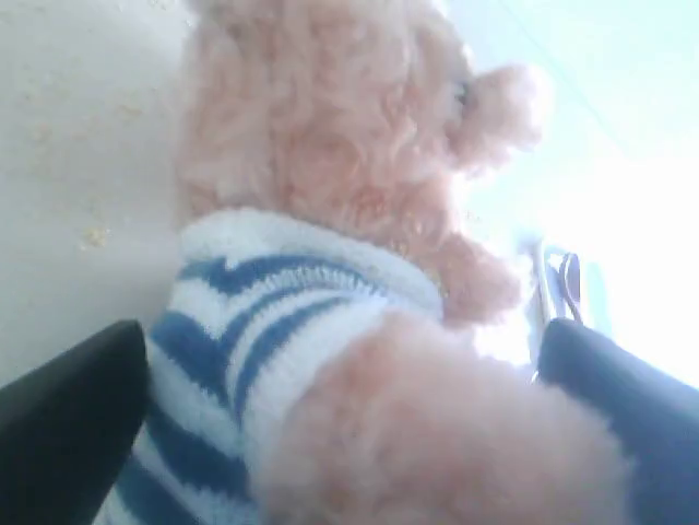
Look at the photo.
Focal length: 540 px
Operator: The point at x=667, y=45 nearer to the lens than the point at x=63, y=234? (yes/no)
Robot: No.
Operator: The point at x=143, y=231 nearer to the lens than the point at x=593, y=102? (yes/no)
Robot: Yes.
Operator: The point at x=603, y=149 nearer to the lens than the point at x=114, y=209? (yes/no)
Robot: No.
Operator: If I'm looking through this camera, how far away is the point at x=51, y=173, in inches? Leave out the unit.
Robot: 7.2
